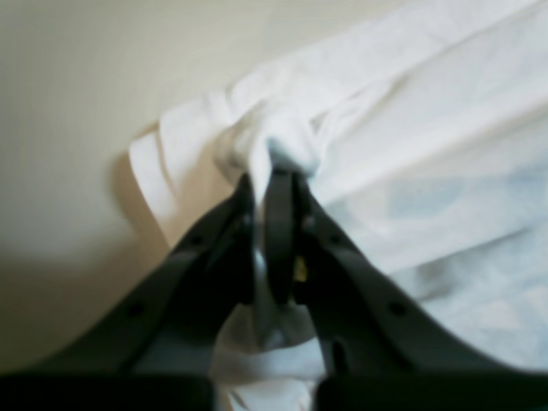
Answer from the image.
est. distance the surface at column 283, row 245 to the surface at column 74, row 52 ... 15.3 centimeters.
deeper of the surface at column 100, row 17 and the surface at column 371, row 339 ... The surface at column 100, row 17.
the surface at column 131, row 119 distance to camera ... 15.8 centimeters.
deeper object, the surface at column 147, row 294 vs the surface at column 74, row 52 ... The surface at column 74, row 52.
depth at the surface at column 310, row 17 ... 13.0 centimeters.
the surface at column 283, row 245 range from camera ... 9.8 centimeters.
